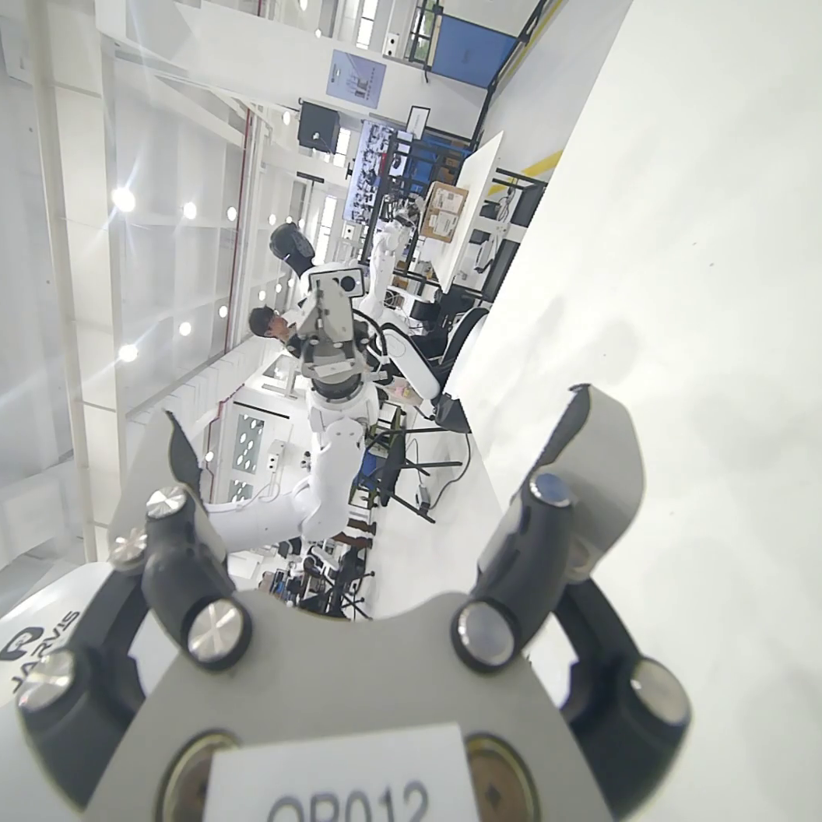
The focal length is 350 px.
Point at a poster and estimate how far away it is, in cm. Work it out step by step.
Position in the image: (355, 78)
Edges: (330, 71), (381, 87)
Size in pixels = sqrt((381 - 330)^2 + (87 - 71)^2) = 53 px
Physical size ≈ 59.9 cm
Distance = focal length * physical size / size in pixels = 350 * 59.9 / 53 = 395.6 cm
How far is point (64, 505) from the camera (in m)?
4.016
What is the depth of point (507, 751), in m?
0.046
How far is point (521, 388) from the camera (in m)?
0.432
